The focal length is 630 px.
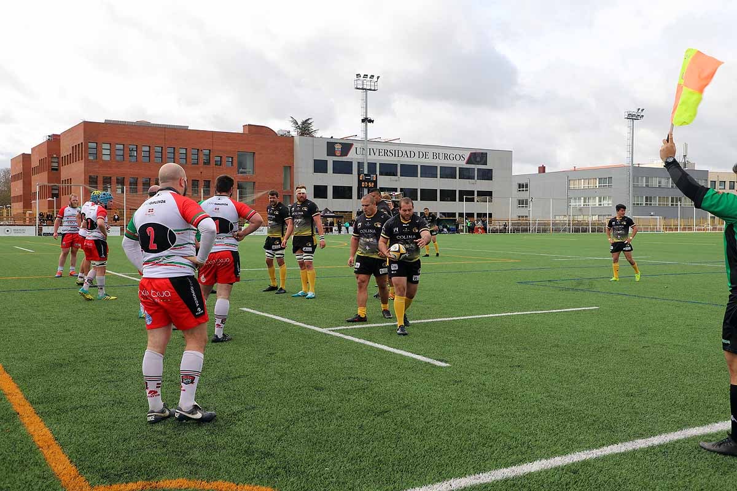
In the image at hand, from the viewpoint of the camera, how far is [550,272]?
717 inches

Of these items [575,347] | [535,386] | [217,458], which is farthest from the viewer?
[575,347]

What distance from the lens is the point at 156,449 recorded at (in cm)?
416

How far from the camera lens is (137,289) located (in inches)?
525

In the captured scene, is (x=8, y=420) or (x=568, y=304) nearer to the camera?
(x=8, y=420)

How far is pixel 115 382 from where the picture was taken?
5824 mm

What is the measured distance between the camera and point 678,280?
15898mm

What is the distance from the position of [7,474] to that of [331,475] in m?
1.93

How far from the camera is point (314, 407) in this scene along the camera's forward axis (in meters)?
5.04

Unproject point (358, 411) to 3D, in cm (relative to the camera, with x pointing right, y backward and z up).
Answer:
(-8, -494, -131)

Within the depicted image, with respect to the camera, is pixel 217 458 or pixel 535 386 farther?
pixel 535 386

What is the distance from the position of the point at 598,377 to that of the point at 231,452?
12.0 feet

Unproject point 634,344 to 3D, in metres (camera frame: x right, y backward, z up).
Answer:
(3.24, -7.66, -1.21)

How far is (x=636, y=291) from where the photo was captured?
13.4 meters

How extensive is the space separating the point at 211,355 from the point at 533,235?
52.6 meters

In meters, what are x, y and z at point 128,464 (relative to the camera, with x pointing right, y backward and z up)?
(-1.49, -3.89, -1.36)

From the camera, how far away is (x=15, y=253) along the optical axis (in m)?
26.2

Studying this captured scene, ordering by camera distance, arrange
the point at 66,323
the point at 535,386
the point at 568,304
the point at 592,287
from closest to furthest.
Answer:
the point at 535,386 → the point at 66,323 → the point at 568,304 → the point at 592,287

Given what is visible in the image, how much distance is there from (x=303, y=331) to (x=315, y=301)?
10.4ft

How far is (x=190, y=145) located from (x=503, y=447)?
72.3 metres

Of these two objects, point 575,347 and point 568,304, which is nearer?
point 575,347

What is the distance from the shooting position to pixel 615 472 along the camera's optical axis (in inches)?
149

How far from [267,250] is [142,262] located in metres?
8.35
